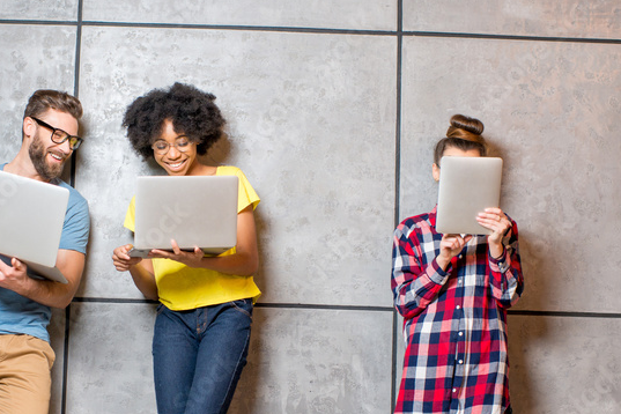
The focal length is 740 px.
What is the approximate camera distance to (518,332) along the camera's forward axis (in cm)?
284

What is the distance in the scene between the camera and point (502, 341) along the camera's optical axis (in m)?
2.47

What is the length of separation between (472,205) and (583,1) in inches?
45.8

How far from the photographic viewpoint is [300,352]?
2.74 meters

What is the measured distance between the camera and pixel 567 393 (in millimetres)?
2833

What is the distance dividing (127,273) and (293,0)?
1213 millimetres

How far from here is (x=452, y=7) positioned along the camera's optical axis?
299 cm

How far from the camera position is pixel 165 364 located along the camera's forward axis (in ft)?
7.84

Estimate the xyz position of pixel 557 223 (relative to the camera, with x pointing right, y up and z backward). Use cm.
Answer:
(92, -7, -293)

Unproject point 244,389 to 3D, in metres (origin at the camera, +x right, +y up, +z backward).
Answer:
(-0.24, -0.67, -2.69)

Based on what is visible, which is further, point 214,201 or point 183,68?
point 183,68

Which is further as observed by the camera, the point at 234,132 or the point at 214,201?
the point at 234,132

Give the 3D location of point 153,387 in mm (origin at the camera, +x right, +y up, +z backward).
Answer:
(-580, -668, -2666)

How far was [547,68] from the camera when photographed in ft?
9.86

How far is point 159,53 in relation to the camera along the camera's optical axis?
2.83 meters

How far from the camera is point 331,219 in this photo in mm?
2822

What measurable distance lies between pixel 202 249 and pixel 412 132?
1.04 metres

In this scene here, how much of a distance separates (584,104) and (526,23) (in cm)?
38

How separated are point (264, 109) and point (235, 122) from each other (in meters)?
0.12

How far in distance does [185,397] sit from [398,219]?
1045 mm

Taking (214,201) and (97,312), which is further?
(97,312)
